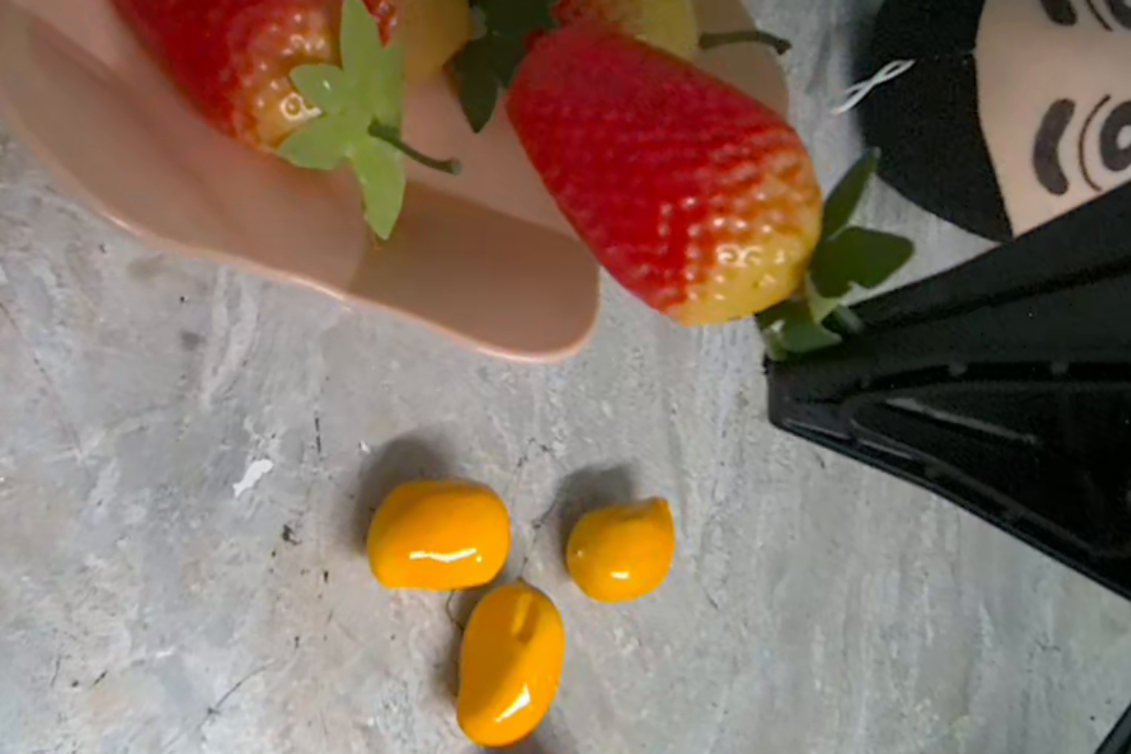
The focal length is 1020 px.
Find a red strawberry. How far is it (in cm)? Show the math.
Pixel: (677, 174)
Opposite edges: (510, 84), (805, 265)
Span in pixels = √((805 - 510)² + (265 - 84)²) = 346 px
True span ≈ 6.1 cm
Distance = focal length × true span / span in pixels = 1020 × 6.1 / 346 = 18.0 cm
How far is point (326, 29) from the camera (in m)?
0.185
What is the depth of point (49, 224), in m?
0.207
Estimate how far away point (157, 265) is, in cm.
22.1
